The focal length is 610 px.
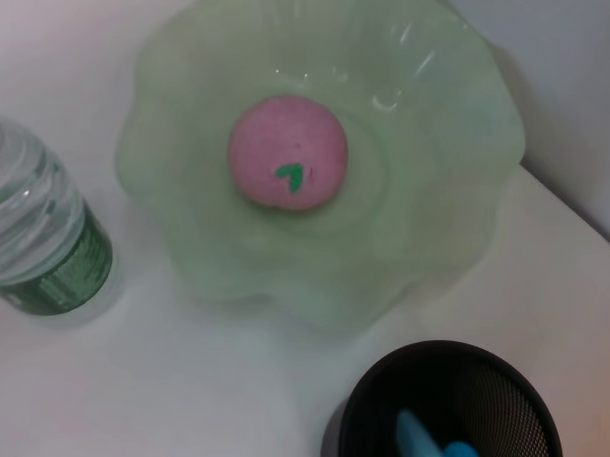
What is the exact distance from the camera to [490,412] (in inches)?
9.47

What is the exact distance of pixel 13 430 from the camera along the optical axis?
31.5cm

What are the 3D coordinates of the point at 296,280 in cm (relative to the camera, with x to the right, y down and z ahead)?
(-0.5, 2.9, 33.6)

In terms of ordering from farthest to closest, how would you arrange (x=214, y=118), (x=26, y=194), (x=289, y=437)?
(x=214, y=118) → (x=289, y=437) → (x=26, y=194)

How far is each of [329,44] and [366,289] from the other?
16.0 cm

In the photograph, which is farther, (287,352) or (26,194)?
(287,352)

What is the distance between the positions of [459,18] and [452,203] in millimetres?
110

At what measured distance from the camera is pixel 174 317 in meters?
0.341

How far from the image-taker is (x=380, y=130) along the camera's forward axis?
1.271ft

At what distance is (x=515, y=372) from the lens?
0.236 m

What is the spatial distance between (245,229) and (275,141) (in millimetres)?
64

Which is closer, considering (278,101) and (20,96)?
(278,101)

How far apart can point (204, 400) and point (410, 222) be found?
15.4 centimetres

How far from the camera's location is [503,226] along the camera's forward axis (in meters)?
0.372

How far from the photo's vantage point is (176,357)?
0.333 metres

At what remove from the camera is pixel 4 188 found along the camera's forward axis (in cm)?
22.1

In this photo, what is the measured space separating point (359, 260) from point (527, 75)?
14.4 centimetres

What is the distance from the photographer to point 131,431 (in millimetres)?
317

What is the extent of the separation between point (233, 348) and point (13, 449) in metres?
0.119

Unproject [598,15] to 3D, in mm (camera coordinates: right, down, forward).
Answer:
(140, -102, 295)

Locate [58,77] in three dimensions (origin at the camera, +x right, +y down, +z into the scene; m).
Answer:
(-0.158, -0.097, 0.397)

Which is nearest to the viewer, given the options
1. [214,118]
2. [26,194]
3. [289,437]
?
[26,194]

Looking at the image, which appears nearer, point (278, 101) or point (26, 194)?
point (26, 194)
